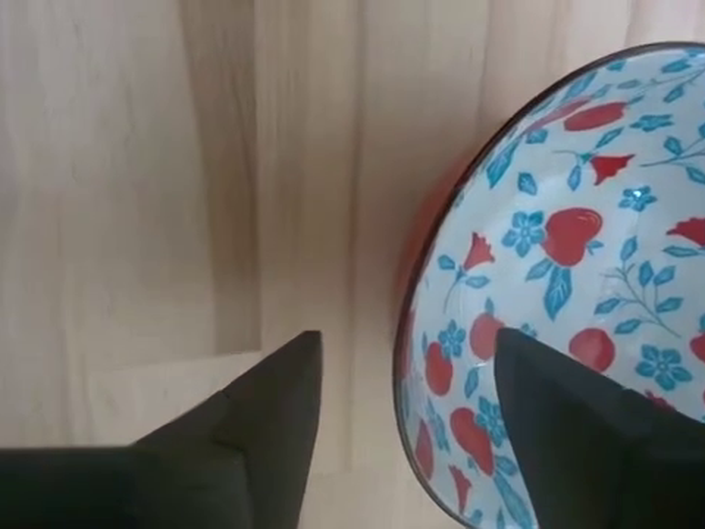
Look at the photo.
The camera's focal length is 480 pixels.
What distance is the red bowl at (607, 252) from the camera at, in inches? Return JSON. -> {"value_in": 5.8}
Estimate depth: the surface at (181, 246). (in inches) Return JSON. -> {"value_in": 4.7}
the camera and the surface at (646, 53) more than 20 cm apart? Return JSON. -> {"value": false}
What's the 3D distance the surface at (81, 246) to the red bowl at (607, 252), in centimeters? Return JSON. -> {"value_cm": 14.9}
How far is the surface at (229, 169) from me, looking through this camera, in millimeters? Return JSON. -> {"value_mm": 119}
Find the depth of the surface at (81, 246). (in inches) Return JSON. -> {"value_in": 4.5}
